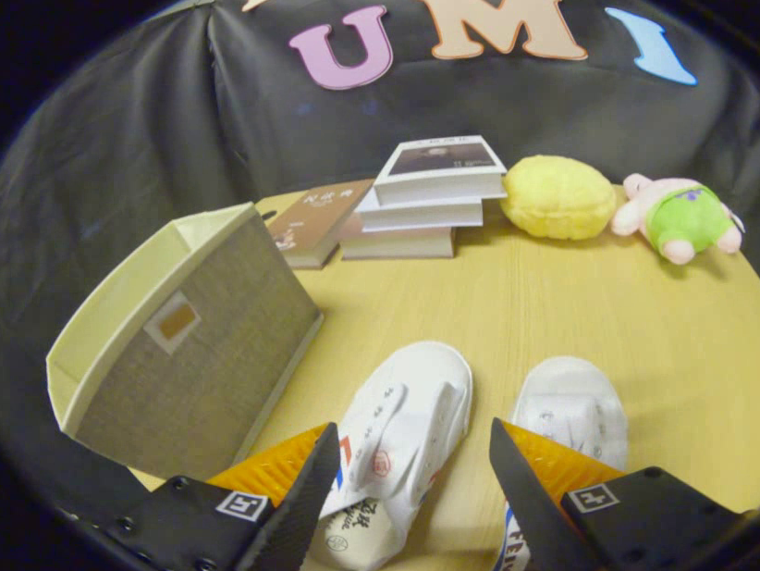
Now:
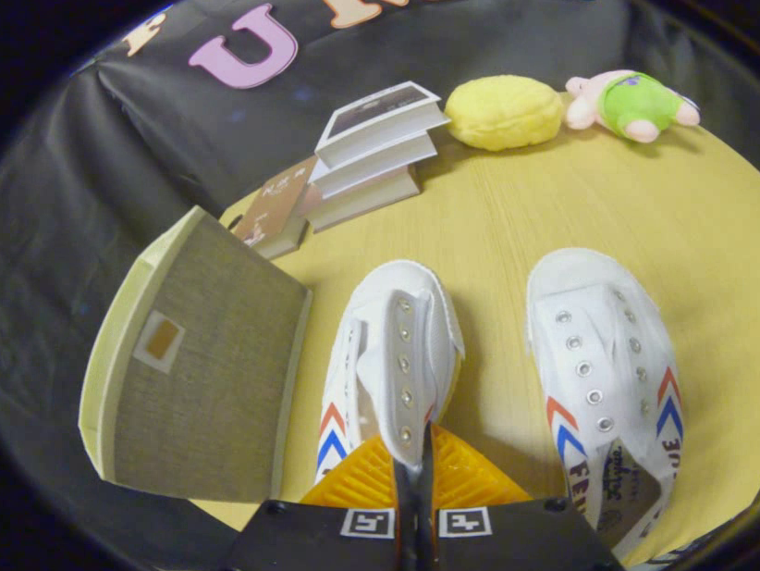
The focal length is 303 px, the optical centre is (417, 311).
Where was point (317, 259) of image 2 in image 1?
[337, 286]
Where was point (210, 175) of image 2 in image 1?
[261, 161]
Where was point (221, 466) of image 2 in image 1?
[184, 452]
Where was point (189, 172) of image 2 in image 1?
[243, 150]
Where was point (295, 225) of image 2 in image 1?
[327, 245]
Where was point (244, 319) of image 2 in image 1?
[255, 326]
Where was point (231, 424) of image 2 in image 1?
[208, 417]
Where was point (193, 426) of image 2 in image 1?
[174, 409]
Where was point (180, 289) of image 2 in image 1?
[210, 280]
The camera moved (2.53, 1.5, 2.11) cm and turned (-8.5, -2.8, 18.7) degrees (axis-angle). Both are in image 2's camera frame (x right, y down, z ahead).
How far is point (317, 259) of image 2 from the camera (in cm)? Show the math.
Match in image 1: (337, 286)
Lens distortion: too large to triangulate
Estimated depth ~ 36.7 cm
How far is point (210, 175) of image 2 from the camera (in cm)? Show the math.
Match in image 1: (261, 161)
Lens distortion: too large to triangulate
Estimated depth ~ 70.8 cm
